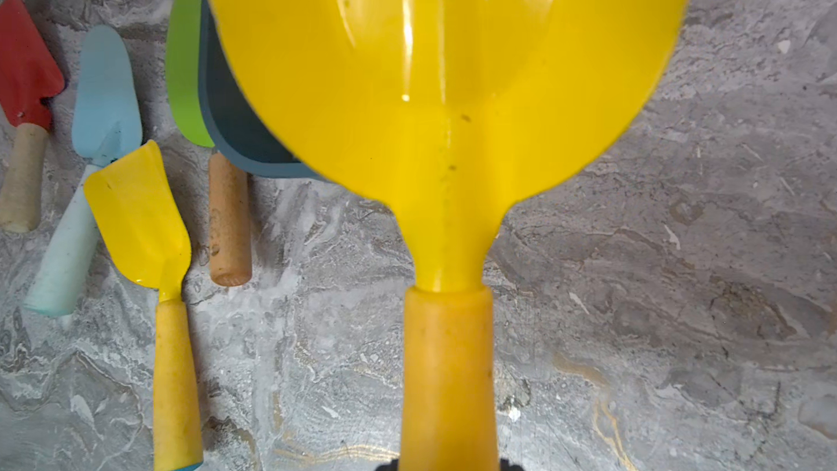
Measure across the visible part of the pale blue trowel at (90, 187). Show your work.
Real size ~ 18.5 cm
Edge pixels: (62, 314), (123, 43)
Size in the image = sqrt((123 - 62)**2 + (314 - 43)**2) = 278 px
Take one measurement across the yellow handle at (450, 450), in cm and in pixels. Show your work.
Real size ~ 1.8 cm
Edge pixels: (401, 450), (497, 451)
Size in the image = sqrt((497 - 401)**2 + (451 - 450)**2) = 96 px
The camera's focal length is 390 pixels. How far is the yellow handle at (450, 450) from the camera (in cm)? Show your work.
Depth = focal length * real size / size in the image = 390 * 1.8 / 96 = 7.3 cm
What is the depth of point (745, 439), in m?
0.182
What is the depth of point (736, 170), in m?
0.190
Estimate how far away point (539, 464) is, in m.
0.206
